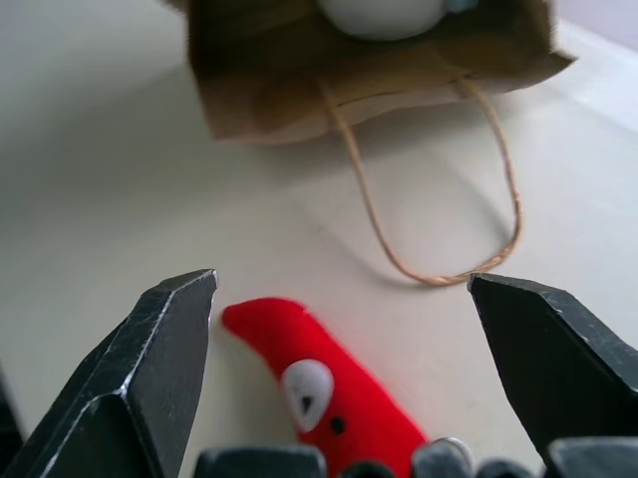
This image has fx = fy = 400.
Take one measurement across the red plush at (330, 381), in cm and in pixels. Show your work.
Real size ≈ 3.1 cm
Opposite edges: (292, 414), (355, 360)
Size in the image = √((355 − 292)² + (414 − 360)²) = 83 px
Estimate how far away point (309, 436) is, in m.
0.135
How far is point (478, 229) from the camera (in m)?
0.198
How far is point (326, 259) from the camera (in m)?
0.197
